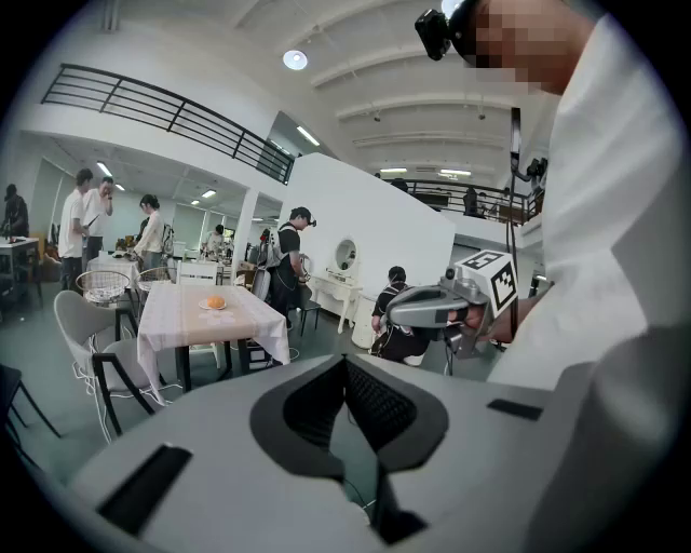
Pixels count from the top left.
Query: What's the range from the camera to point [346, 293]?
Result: approximately 2.55 m
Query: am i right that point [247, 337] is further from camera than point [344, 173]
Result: no
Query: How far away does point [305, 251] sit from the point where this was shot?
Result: approximately 3.49 m
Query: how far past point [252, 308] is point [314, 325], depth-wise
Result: approximately 1.71 m
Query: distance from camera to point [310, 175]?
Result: approximately 3.56 m
